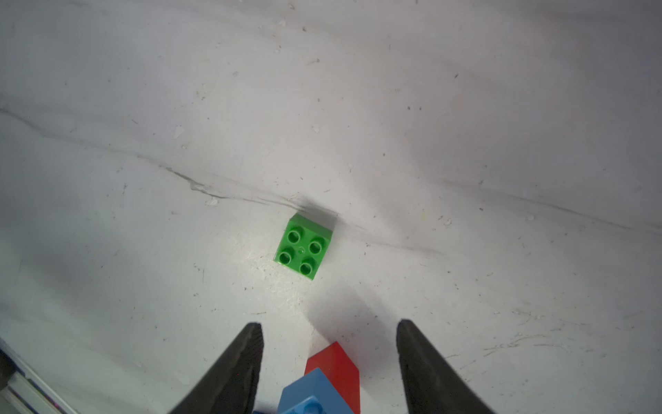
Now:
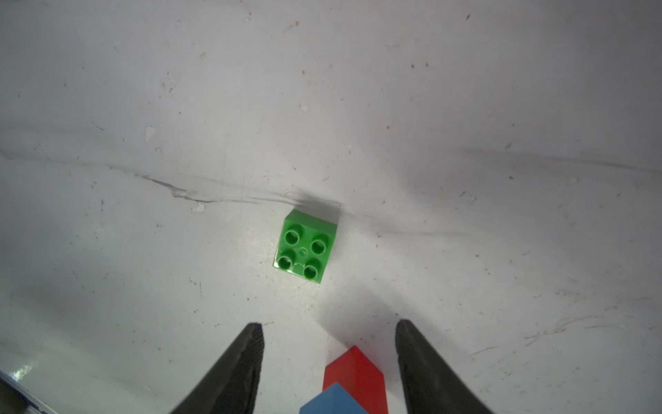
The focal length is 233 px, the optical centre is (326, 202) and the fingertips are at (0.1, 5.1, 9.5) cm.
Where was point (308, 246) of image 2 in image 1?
[306, 246]
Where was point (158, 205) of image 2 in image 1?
[176, 194]
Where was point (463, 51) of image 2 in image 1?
[451, 101]
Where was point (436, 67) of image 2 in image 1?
[427, 111]
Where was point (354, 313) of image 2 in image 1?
[338, 311]
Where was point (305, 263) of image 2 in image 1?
[302, 260]
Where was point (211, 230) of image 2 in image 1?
[221, 223]
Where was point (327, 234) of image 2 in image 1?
[324, 237]
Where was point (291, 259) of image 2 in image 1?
[290, 255]
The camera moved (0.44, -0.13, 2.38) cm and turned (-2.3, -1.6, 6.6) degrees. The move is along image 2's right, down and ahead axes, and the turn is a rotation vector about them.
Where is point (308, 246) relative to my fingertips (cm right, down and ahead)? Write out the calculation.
Same point in image 1: (306, 246)
Lens distortion: small
With the camera's turn undone = (306, 246) rotated by (2.3, 1.6, -6.6) degrees = (317, 238)
Shift in x = 317 − 308 = 9 px, too small to triangulate
Depth by eye ≈ 13.9 cm
Right of the camera ≈ -1.1 cm
Down from the camera ≈ 2.4 cm
Offset = (right, down, depth) − fingertips = (-1.1, 2.4, 13.9) − (0.1, 5.1, 9.5) = (-1.2, -2.7, 4.4) cm
Between the fingers? no
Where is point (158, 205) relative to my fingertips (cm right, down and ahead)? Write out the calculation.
Same point in image 1: (176, 194)
Lens distortion: small
With the camera's turn undone = (176, 194) rotated by (2.3, 1.6, -6.6) degrees = (184, 202)
Shift in x = 184 − 158 = 26 px
Pixels from centre = 184 − 326 = -142 px
Depth = (focal length × move right − pixels from centre × move ahead) / shift = (233 × 0.44 − (-142) × 2.38) / 26 = (102.52 − (-337.96)) / 26 = 440.48 / 26 = 16.9 cm
Right of the camera = (x − centre x) × depth / focal length = (158 − 326) × 16.9 / 233 = -12.2 cm
Down from the camera = (y − centre y) × depth / focal length = (205 − 202) × 16.9 / 233 = 0.2 cm
Offset = (right, down, depth) − fingertips = (-12.2, 0.2, 16.9) − (0.1, 5.1, 9.5) = (-12.3, -4.9, 7.4) cm
Between the fingers? no
